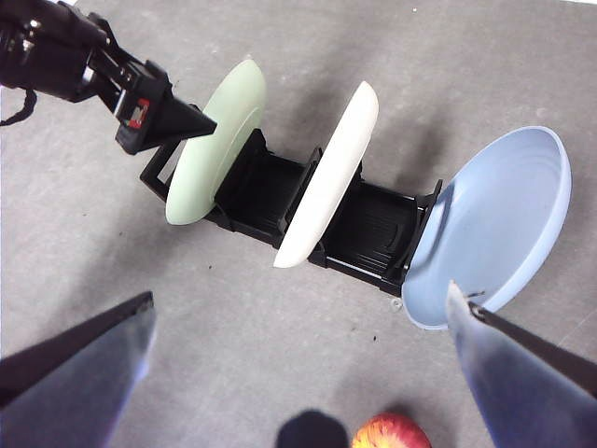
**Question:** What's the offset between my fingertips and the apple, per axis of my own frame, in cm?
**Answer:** 7.2 centimetres right / 21.7 centimetres down / 14.7 centimetres forward

